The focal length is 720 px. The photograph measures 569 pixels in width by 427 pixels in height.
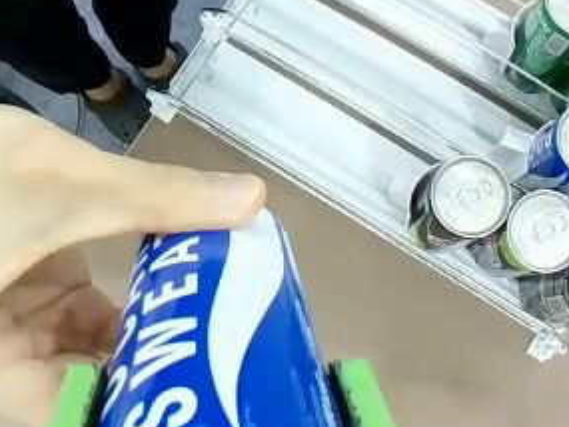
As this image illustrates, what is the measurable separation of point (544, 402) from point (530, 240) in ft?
0.590

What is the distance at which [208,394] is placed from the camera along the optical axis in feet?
0.386

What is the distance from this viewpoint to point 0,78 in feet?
4.947

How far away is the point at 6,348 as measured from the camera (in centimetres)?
19.4

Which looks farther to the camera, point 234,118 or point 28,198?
point 234,118

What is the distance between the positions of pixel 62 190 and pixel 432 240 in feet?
1.156

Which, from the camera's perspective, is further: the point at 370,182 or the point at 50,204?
the point at 370,182

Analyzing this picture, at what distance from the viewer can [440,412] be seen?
1.785 feet

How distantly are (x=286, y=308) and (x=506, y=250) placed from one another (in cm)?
31.8

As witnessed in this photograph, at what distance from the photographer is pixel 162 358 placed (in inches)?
5.11

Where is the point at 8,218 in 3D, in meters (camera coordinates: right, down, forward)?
(-0.077, 0.002, 0.191)

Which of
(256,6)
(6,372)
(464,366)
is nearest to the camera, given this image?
(6,372)

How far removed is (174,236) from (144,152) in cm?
39.9

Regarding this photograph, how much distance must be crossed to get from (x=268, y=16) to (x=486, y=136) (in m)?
0.205

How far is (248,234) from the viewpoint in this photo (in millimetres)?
189

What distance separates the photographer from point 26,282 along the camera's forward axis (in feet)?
0.705

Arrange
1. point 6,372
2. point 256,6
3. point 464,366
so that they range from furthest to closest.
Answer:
point 256,6
point 464,366
point 6,372

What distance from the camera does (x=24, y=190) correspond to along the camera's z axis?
0.194 m

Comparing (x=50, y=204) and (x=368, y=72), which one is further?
(x=368, y=72)

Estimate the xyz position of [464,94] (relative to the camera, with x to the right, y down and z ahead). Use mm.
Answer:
(147, -95, 568)

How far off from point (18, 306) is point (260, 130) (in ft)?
1.252

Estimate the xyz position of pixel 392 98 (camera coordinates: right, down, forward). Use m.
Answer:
(0.088, -0.092, 0.572)

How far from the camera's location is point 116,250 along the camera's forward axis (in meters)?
0.573
